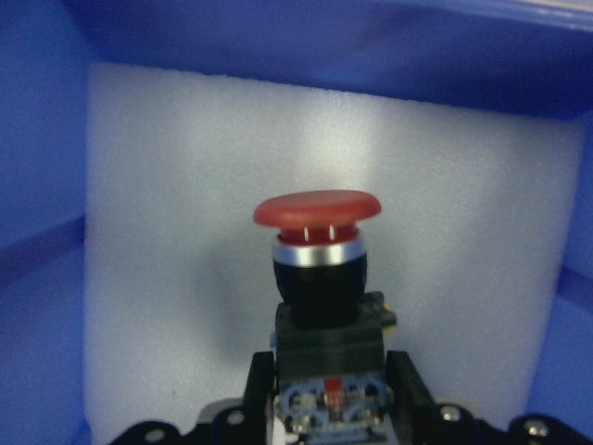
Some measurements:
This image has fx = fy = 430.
Question: How far off is the surface at column 572, row 257 from whoever took this picture? Report lengths in cm.
Answer: 15.4 cm

Question: Quick one: depth of the surface at column 465, row 112? Report lengths in cm.
Answer: 15.1 cm

Question: Please report the distance between the lens and the surface at column 230, row 311. Report lengths in cm.
Answer: 16.2 cm

